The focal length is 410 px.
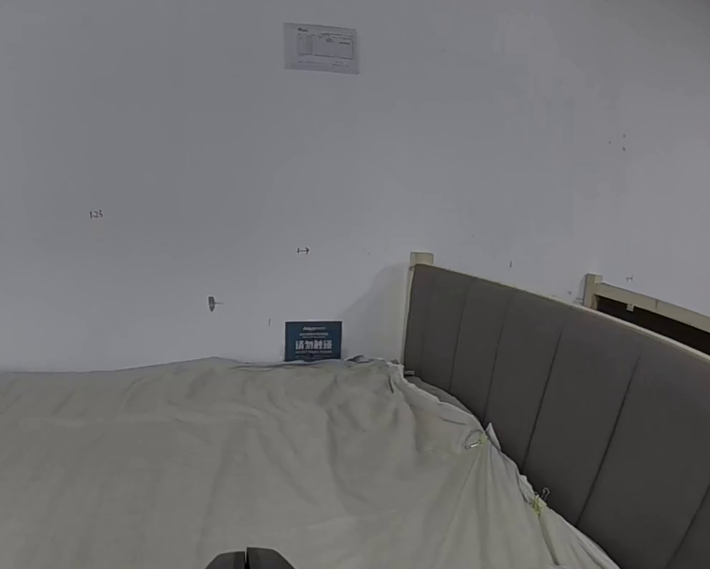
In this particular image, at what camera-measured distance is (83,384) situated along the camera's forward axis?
2.913ft

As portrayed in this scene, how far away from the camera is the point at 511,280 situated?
145.2cm

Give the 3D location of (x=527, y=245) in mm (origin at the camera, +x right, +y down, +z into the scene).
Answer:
(634, -162, 1454)

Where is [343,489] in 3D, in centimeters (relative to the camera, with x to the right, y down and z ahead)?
(-0.7, 30.6, 56.6)

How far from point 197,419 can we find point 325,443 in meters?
0.27

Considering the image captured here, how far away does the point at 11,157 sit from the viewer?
0.91 meters

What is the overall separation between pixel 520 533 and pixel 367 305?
89.0cm

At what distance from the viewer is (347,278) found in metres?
1.27

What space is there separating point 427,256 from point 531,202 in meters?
0.52

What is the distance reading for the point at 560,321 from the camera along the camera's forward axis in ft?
2.03

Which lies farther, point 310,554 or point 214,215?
point 214,215

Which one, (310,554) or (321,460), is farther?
(321,460)

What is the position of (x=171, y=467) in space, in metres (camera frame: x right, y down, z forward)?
(-0.296, 0.297, 0.571)

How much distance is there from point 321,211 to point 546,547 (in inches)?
40.26

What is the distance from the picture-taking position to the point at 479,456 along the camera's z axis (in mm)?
667

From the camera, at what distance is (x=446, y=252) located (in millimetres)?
1363

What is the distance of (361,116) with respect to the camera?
1222 millimetres

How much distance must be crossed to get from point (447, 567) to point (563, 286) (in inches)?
53.58

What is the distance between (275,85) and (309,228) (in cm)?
44.7

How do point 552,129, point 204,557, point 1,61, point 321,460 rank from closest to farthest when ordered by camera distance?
1. point 204,557
2. point 321,460
3. point 1,61
4. point 552,129

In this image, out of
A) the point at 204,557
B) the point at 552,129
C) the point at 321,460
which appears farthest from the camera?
the point at 552,129

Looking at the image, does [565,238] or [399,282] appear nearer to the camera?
[399,282]

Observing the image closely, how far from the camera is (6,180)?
91.4 centimetres
